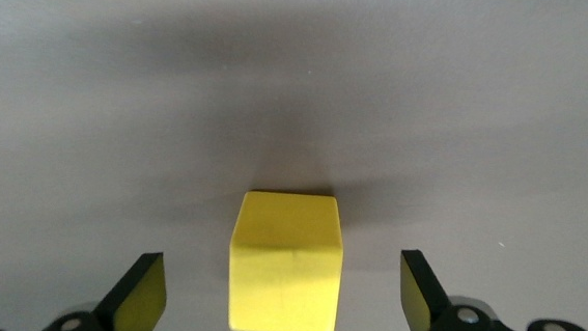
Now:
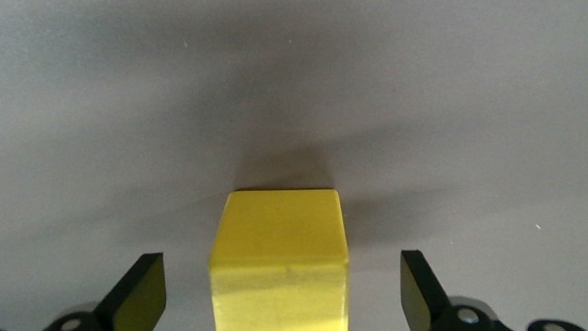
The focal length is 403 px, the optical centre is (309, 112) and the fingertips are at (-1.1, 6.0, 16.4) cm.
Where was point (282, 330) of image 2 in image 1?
[283, 306]
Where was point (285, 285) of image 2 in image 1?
[290, 268]
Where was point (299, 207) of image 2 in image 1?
[304, 207]
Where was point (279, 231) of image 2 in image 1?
[287, 226]
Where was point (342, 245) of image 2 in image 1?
[339, 240]
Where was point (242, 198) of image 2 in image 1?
[256, 197]
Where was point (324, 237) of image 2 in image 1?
[324, 232]
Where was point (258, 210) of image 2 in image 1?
[270, 207]
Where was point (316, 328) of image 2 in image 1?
[312, 306]
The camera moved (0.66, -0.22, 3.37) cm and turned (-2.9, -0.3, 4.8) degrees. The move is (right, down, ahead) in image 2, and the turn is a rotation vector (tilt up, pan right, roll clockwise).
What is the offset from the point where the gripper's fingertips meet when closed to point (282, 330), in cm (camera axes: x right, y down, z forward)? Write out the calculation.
Match in image 1: (283, 306)
Lens distortion: small
Corrected for the turn = (283, 306) rotated by (2.9, 0.3, -4.8) degrees = (301, 283)
Parallax in y = 283 - 330 = -47 px
Pixels from centre = 283 - 112 = 171 px
Depth = (focal length * move down - pixels from centre * move ahead) / parallax = (403 * (-0.22) - 171 * 3.37) / (-47) = (-88.66 - 576.27) / (-47) = -664.93 / (-47) = 14.1 cm
Right of the camera = (x - centre x) * depth / focal length = (282 - 309) * 14.1 / 403 = -0.9 cm
Down from the camera = (y - centre y) * depth / focal length = (330 - 112) * 14.1 / 403 = 7.6 cm
Offset = (right, down, depth) - fingertips = (-0.9, 7.6, 14.1) - (-1.1, 6.0, 16.4) = (0.2, 1.6, -2.3) cm
If I closed now, would that point be between the fingertips? maybe
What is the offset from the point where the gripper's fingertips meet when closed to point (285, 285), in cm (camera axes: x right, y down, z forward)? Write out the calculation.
Match in image 1: (290, 268)
Lens distortion: small
Corrected for the turn = (290, 268) rotated by (2.9, 0.3, -4.8) degrees = (304, 246)
Parallax in y = 246 - 285 = -39 px
Pixels from centre = 246 - 112 = 134 px
Depth = (focal length * move down - pixels from centre * move ahead) / parallax = (403 * (-0.22) - 134 * 3.37) / (-39) = (-88.66 - 451.58) / (-39) = -540.24 / (-39) = 13.9 cm
Right of the camera = (x - centre x) * depth / focal length = (285 - 309) * 13.9 / 403 = -0.8 cm
Down from the camera = (y - centre y) * depth / focal length = (285 - 112) * 13.9 / 403 = 6.0 cm
Offset = (right, down, depth) - fingertips = (-0.8, 6.0, 13.9) - (-1.1, 6.0, 16.4) = (0.3, 0.0, -2.5) cm
If I closed now, would that point be between the fingertips? yes
